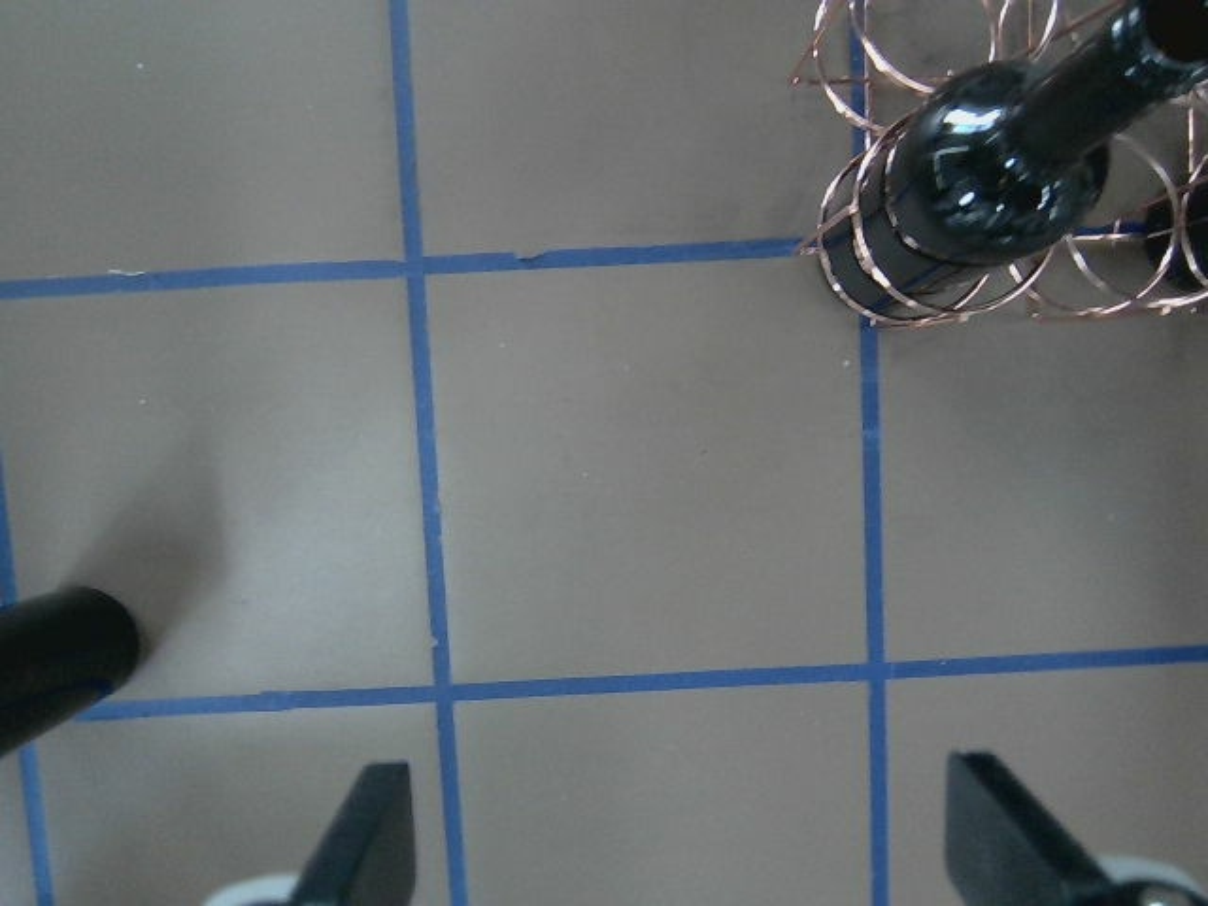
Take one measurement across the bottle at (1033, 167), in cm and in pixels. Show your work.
True size: about 6.6 cm
Opposite edges: (980, 67), (1068, 232)
Size in pixels = sqrt((1068 - 980)^2 + (232 - 67)^2) = 187 px
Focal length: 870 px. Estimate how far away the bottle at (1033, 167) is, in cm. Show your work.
Distance = focal length * true size / size in pixels = 870 * 6.6 / 187 = 30.7 cm
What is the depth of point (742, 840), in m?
0.502
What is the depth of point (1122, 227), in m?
0.468
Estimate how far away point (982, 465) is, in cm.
48.2
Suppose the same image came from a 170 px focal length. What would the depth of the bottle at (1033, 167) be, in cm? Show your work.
Distance = focal length * true size / size in pixels = 170 * 6.6 / 187 = 6.0 cm
